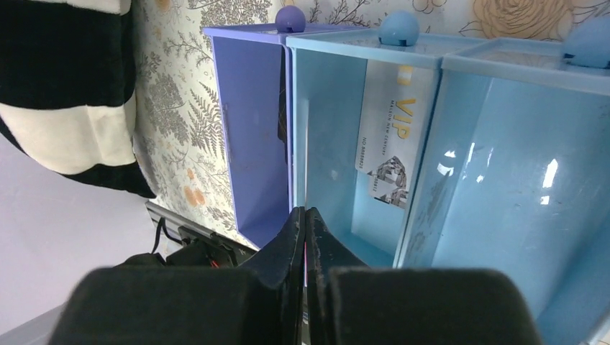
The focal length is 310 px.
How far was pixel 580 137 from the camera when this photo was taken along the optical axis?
14.3 centimetres

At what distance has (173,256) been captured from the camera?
51.7cm

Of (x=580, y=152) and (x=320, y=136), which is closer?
(x=580, y=152)

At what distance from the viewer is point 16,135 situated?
1.382 feet

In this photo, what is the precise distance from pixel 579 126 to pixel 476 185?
0.185 feet

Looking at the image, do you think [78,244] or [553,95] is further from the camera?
[78,244]

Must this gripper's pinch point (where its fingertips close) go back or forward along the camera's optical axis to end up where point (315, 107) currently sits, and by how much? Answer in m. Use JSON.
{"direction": "forward", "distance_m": 0.032}

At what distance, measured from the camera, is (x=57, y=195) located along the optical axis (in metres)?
0.628

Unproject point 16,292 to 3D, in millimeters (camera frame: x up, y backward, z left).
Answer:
(-227, -600, 566)

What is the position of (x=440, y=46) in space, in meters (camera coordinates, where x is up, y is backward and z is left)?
(0.055, -0.132, -0.057)

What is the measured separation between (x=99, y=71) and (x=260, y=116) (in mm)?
269

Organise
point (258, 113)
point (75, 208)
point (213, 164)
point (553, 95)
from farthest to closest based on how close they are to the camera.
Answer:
1. point (75, 208)
2. point (213, 164)
3. point (258, 113)
4. point (553, 95)

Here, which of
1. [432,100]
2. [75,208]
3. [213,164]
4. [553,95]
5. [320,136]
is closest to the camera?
[432,100]

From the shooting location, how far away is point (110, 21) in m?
0.333

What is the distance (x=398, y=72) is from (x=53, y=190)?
0.723 m

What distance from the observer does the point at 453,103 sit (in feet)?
0.408

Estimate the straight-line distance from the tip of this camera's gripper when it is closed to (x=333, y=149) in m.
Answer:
0.072

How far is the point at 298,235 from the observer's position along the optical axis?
0.105m

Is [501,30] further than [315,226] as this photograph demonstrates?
Yes

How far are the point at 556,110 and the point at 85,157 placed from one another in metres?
0.569

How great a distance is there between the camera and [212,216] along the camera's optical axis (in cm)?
49.6

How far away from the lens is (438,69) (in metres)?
0.106

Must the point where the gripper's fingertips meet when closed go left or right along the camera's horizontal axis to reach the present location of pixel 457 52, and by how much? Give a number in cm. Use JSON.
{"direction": "right", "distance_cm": 5.4}

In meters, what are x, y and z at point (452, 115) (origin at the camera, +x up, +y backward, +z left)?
(0.026, -0.131, -0.061)

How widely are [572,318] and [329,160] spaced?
14.7cm

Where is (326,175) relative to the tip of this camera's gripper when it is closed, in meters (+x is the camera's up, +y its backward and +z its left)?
(0.019, -0.065, -0.013)

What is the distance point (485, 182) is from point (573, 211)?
4.2 centimetres
